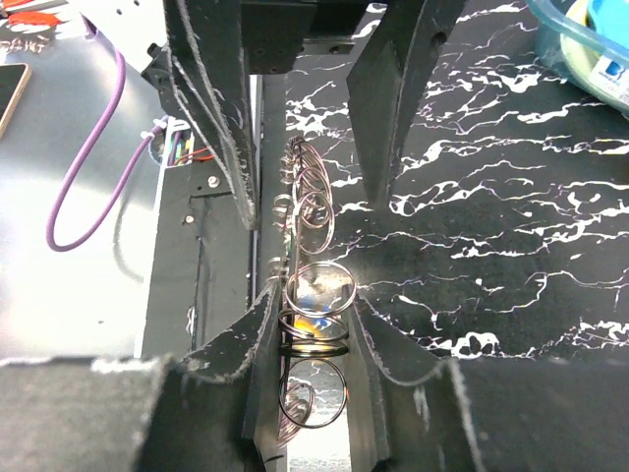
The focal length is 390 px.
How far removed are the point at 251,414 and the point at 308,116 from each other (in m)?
0.467

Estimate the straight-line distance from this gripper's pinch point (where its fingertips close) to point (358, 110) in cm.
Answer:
9.8

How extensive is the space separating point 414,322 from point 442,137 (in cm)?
21.8

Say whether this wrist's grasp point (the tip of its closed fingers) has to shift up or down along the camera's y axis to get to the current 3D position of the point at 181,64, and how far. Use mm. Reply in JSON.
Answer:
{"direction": "up", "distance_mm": 82}

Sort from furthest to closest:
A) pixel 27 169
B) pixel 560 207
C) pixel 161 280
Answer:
pixel 27 169
pixel 161 280
pixel 560 207

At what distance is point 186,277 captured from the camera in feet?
1.439

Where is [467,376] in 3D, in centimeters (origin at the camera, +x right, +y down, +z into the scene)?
(1.3, 1.2, 3.4)

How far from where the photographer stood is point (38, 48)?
0.659m

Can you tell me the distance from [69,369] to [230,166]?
135 mm

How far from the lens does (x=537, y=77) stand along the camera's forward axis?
454 mm

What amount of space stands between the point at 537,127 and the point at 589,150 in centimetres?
5.8

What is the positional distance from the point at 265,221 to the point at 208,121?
1.018 ft

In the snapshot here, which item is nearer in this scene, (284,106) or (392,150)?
(392,150)

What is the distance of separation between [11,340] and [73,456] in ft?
1.840

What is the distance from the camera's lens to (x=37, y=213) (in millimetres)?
522

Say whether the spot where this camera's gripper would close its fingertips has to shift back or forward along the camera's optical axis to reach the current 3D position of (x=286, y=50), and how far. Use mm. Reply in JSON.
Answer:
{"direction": "forward", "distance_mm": 31}

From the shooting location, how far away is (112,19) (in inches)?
14.08

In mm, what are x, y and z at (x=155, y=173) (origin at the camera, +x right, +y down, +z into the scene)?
(-216, -89, 510)

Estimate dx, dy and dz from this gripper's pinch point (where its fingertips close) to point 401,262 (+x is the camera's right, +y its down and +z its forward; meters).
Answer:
(0.088, 0.003, 0.253)

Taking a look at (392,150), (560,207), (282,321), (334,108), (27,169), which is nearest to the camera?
(282,321)

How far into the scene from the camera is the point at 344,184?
449mm

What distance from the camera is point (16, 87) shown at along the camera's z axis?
614mm

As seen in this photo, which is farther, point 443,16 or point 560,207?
point 560,207

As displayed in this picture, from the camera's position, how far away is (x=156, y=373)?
39 mm

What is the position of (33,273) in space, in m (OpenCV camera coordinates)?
(-0.363, 0.043, 0.486)

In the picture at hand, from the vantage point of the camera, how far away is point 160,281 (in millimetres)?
442

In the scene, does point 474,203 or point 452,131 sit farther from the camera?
point 452,131
